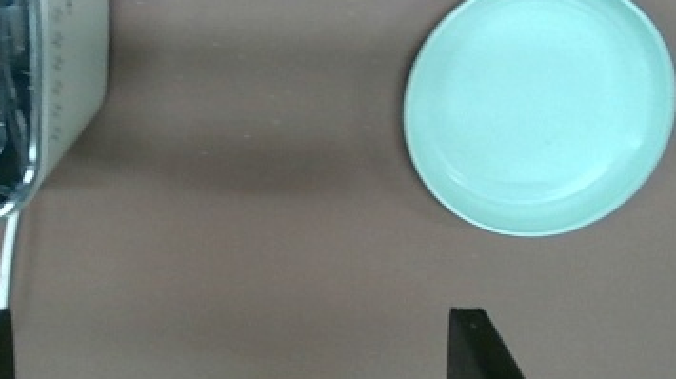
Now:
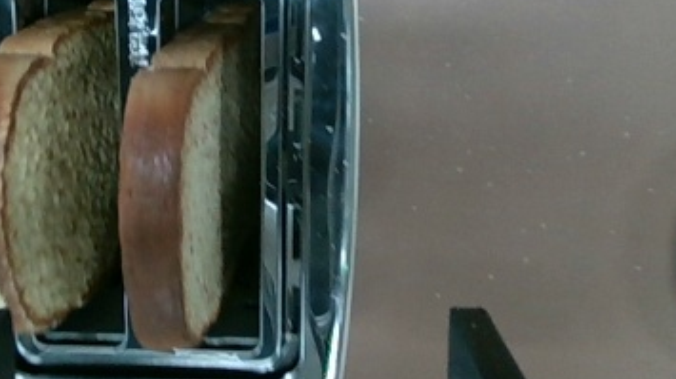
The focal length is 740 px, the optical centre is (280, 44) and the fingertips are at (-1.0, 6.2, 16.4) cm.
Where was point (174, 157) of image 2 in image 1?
out of view
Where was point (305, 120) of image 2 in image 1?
out of view
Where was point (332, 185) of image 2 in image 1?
out of view
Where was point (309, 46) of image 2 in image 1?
out of view
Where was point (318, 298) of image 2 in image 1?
[14, 90]
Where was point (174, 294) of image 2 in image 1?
out of view
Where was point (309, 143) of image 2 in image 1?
out of view
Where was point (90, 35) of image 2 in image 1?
out of view
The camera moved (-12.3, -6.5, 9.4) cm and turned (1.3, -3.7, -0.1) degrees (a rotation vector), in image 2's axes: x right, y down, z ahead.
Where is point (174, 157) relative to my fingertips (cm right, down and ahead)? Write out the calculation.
Match in image 1: out of view, so can't triangulate
Estimated depth ≈ 22.3 cm
Right of the camera = (x − centre x) × depth / focal length = (174 − 280) × 22.3 / 740 = -3.2 cm
Down from the camera = (y − centre y) × depth / focal length = (157 − 44) × 22.3 / 740 = 3.4 cm
Offset = (right, down, depth) − fingertips = (-3.2, 3.4, 22.3) − (-1.0, 6.2, 16.4) = (-2.2, -2.8, 5.9) cm
If I closed now, would that point be between the fingertips? no
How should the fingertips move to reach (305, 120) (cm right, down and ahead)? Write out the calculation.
Match in image 1: out of view, so can't triangulate
Estimated depth ≈ 26.3 cm
Right of the camera = (x − centre x) × depth / focal length = (305 − 280) × 26.3 / 740 = 0.9 cm
Down from the camera = (y − centre y) × depth / focal length = (120 − 44) × 26.3 / 740 = 2.7 cm
Offset = (right, down, depth) − fingertips = (0.9, 2.7, 26.3) − (-1.0, 6.2, 16.4) = (1.9, -3.5, 9.9) cm
If I closed now, would that point be between the fingertips? no
